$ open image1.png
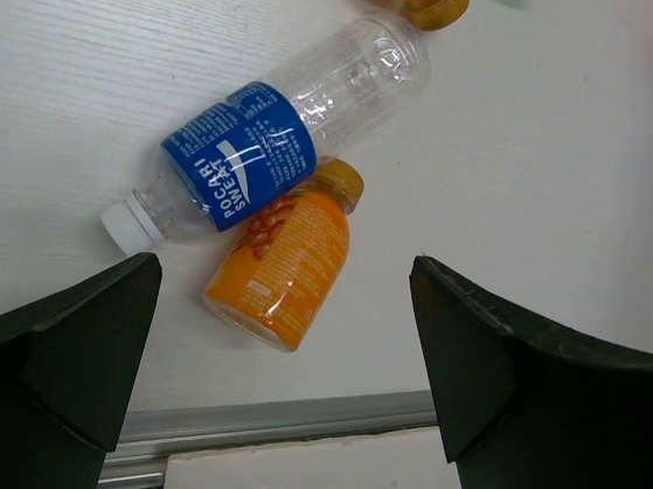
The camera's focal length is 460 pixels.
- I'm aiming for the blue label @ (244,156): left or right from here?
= left
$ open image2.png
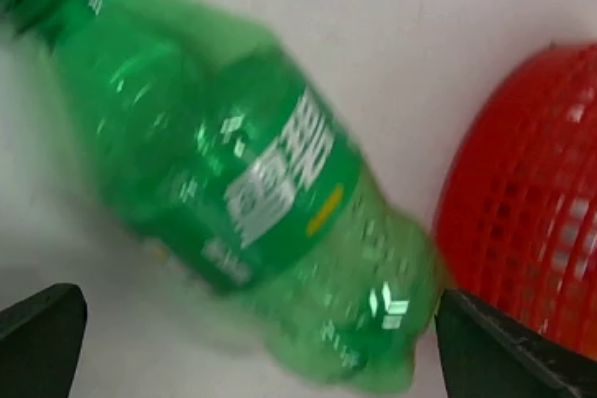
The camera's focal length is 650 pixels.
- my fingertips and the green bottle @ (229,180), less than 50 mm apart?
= yes
